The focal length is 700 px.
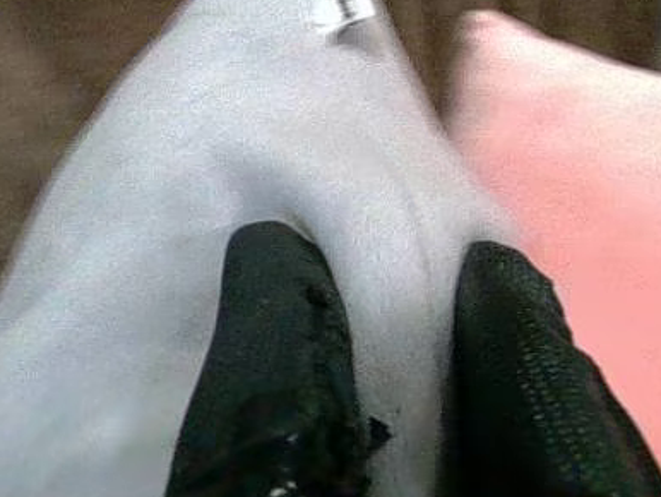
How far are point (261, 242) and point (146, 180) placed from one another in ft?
0.183

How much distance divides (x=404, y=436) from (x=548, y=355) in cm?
1.6

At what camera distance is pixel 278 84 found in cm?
13.3

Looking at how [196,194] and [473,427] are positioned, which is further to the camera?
[196,194]

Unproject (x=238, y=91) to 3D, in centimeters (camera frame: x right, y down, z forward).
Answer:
(-1.8, -3.1, 13.4)

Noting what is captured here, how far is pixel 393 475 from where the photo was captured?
0.226ft

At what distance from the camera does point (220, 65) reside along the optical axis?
0.499 feet

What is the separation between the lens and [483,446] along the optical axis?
2.56 inches

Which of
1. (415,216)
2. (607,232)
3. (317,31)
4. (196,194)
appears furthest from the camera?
(607,232)

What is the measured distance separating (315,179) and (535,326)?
0.036 meters

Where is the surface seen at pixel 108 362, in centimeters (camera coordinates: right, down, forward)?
(-3.6, 1.8, 11.4)

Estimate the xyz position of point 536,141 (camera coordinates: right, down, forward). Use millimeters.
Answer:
(85, -44, 284)

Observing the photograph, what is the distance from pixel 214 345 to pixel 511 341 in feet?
0.094

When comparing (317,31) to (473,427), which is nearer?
(473,427)

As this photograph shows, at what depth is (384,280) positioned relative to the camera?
0.077 meters

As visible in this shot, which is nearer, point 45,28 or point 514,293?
point 514,293

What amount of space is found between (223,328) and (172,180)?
58 millimetres

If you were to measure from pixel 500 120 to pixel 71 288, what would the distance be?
22.2 centimetres

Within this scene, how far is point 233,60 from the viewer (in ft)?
0.503

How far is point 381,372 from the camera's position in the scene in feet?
0.238

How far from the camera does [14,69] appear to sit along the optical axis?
0.362 m

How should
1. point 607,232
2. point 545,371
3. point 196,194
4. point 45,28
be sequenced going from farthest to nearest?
point 45,28
point 607,232
point 196,194
point 545,371

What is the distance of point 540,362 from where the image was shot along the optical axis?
66 millimetres
